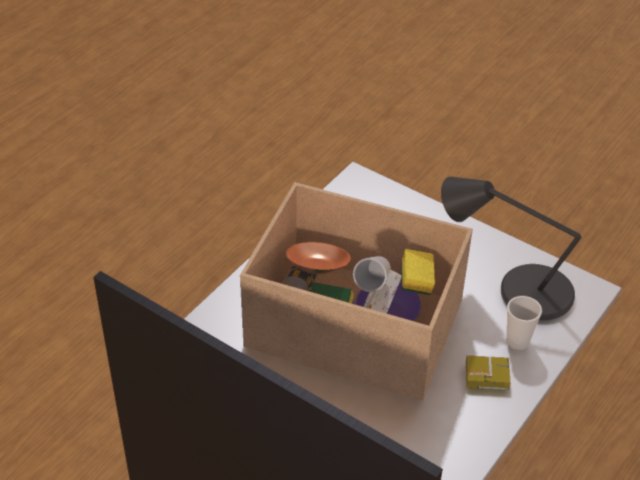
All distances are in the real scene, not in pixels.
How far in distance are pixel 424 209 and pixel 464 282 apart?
1.023 ft

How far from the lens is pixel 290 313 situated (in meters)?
2.309

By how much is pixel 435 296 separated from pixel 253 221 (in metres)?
1.541

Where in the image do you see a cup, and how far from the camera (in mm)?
(521, 321), 2367 mm

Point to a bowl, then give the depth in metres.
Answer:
(317,257), 2.475 metres

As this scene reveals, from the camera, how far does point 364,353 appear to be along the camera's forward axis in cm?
231.0

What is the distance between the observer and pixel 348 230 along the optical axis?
2516 millimetres

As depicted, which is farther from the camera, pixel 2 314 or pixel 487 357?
pixel 2 314

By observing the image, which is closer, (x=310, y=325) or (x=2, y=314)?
(x=310, y=325)

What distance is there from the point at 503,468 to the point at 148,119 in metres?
1.970

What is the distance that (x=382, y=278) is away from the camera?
238.5 cm

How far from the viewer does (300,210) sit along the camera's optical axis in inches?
99.53

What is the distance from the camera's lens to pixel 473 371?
2370 mm

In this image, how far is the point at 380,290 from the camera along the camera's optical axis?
2383mm

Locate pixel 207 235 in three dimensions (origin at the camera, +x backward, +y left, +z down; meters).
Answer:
(-3.944, 0.387, -0.015)

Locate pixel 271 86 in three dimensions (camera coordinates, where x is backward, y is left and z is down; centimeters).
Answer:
(-455.4, 19.3, -61.0)

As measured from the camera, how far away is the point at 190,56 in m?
4.690

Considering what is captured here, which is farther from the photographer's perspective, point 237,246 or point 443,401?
point 237,246

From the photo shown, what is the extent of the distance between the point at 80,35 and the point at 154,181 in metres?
0.996
